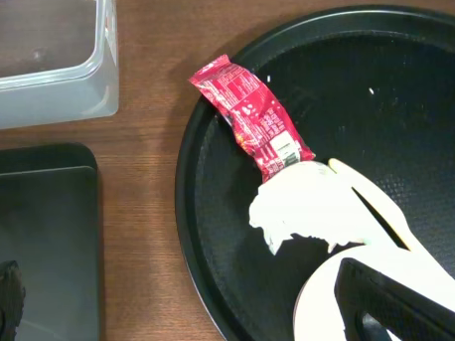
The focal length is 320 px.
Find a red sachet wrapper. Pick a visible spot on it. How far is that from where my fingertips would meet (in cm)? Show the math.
Where the fingertips would meet: pixel (178, 276), depth ≈ 9.5 cm
Red sachet wrapper: pixel (236, 92), depth ≈ 27.5 cm
Ahead = object depth - fingertip depth = 27.5 - 9.5 = 18.0 cm
Right of the fingertips ≈ 4.8 cm
Down from the fingertips ≈ -9.3 cm
Total distance = √(ahead² + right² + down²) = √(18.0² + 4.8² + (-9.3)²) = 20.8 cm
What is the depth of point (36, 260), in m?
0.276
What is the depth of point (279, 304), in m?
0.254
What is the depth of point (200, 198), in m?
0.281
